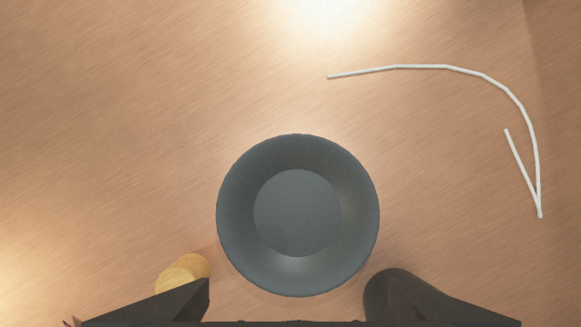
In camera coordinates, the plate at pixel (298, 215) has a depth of 0.32 m.
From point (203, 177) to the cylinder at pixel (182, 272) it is 0.09 m.
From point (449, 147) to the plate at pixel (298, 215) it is 0.16 m.
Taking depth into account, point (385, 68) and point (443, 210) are 0.15 m apart.
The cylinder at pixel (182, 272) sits 0.28 m from the camera.
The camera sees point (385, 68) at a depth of 0.32 m.
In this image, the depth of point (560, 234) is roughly 0.32 m.
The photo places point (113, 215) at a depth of 0.33 m.
